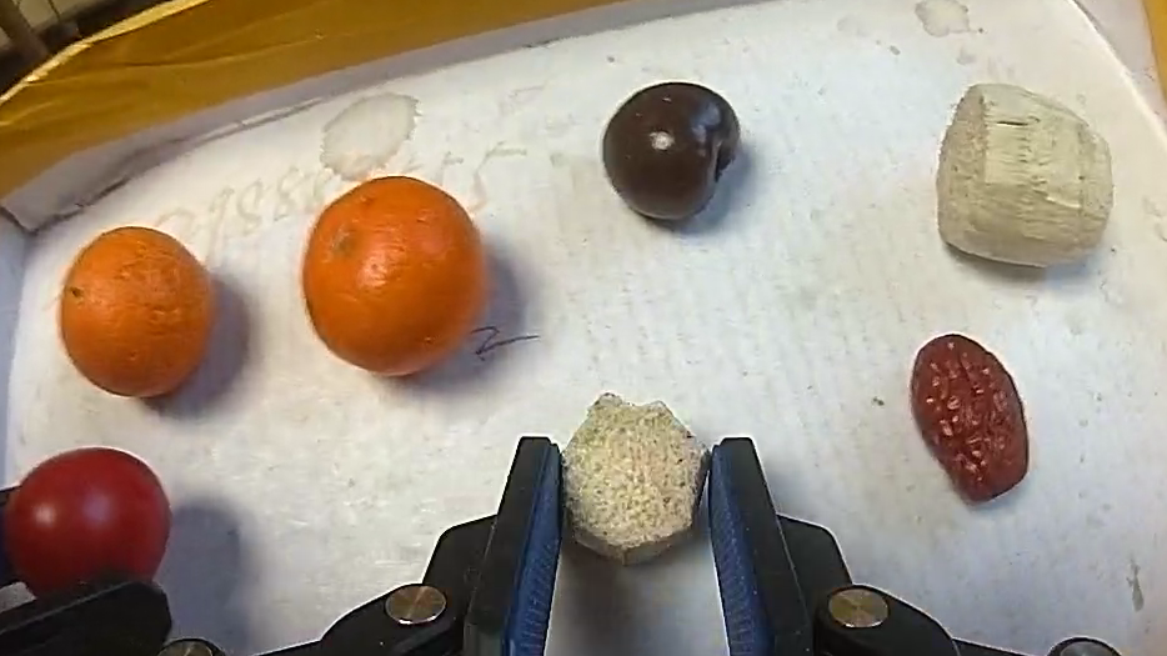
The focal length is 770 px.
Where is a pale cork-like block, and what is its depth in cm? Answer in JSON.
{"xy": [1023, 176], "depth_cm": 12.5}
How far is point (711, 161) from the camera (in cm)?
14.2
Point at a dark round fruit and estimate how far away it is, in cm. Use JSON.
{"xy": [674, 151], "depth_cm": 14.1}
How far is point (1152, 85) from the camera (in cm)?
16.0
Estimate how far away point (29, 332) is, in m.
0.15
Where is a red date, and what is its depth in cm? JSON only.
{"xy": [971, 416], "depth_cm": 12.0}
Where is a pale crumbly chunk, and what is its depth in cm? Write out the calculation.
Position in the image: (636, 479)
Opposite edges: (616, 562), (643, 403)
Size in the image = sqrt((643 - 616)^2 + (562 - 403)^2) = 161 px
Real size: about 2.6 cm
Depth = focal length * real size / size in the image = 770 * 2.6 / 161 = 12.4 cm
